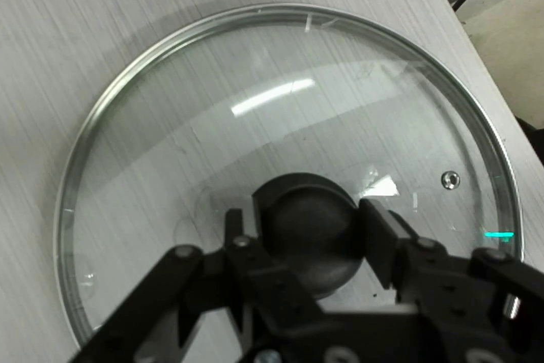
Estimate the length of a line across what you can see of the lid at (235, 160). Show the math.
Real span ~ 24.7 cm
Edges: (59, 195), (483, 112)
Span in pixels = sqrt((483 - 59)**2 + (195 - 112)**2) = 432 px
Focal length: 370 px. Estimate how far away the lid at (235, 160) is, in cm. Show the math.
Distance = focal length * real span / span in pixels = 370 * 24.7 / 432 = 21.2 cm
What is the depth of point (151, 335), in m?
0.086
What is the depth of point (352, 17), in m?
0.219
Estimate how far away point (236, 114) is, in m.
0.220
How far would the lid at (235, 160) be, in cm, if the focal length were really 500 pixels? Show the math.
Distance = focal length * real span / span in pixels = 500 * 24.7 / 432 = 28.6 cm
